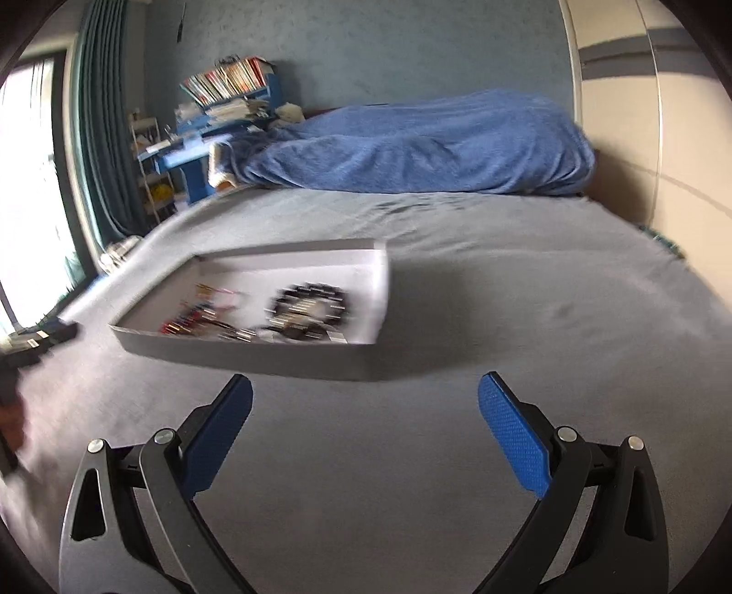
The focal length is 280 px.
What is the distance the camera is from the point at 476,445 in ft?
0.468

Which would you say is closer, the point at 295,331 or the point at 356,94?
the point at 295,331

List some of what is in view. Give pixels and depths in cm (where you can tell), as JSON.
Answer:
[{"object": "rumpled blue blanket", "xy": [411, 146], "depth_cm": 79.6}, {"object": "cream wardrobe", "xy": [640, 114]}, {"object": "curtain", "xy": [100, 119]}, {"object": "tray", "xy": [293, 265], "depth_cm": 36.2}, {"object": "dark bracelet", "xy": [306, 306]}, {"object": "bed", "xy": [503, 274], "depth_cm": 31.8}]

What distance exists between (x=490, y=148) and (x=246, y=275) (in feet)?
2.594

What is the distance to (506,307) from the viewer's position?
0.845ft

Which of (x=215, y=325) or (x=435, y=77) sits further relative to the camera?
(x=435, y=77)

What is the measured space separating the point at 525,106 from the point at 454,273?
0.878 m

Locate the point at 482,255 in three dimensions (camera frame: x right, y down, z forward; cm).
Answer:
(16.9, -6.2, 36.7)

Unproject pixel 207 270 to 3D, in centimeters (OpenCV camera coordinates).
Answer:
(-23.6, -4.4, 38.0)

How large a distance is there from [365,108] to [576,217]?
92.7 centimetres

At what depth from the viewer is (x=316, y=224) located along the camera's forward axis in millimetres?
522

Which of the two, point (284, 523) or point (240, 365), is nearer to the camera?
point (284, 523)

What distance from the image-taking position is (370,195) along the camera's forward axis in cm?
72.0

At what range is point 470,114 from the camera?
79.6 centimetres

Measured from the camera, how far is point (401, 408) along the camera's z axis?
175 millimetres

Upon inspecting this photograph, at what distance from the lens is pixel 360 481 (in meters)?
0.133

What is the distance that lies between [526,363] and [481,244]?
0.835 ft

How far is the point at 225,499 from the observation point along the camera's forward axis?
0.391ft
